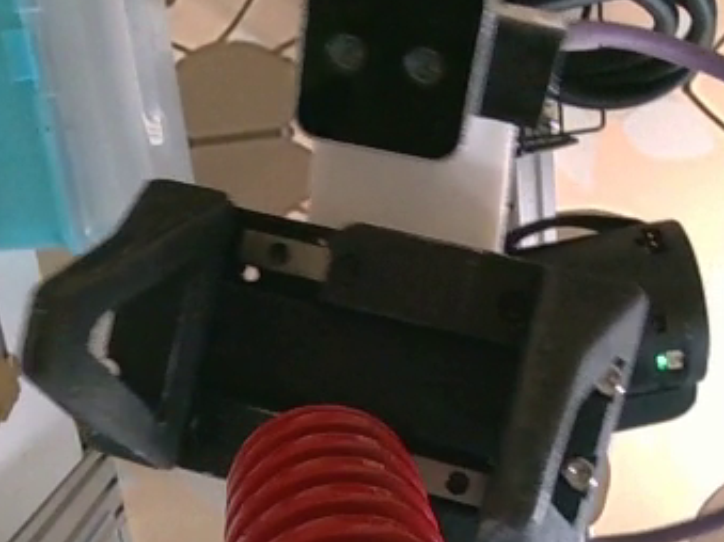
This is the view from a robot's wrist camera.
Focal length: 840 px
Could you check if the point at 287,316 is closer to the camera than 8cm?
No
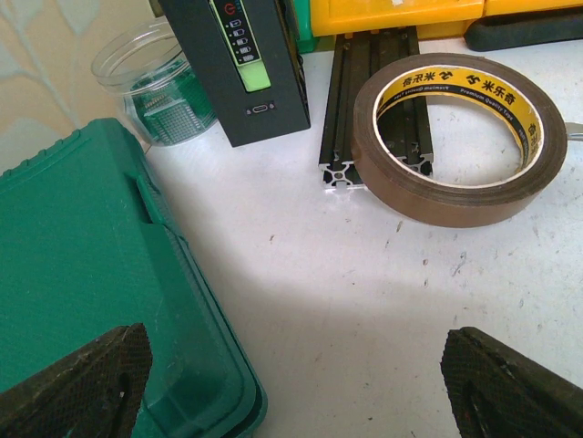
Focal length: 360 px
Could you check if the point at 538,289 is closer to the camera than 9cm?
No
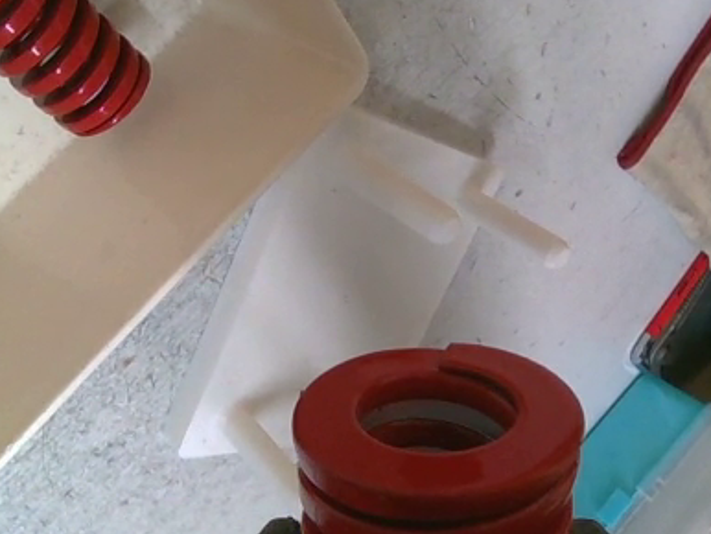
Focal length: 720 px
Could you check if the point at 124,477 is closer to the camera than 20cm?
No
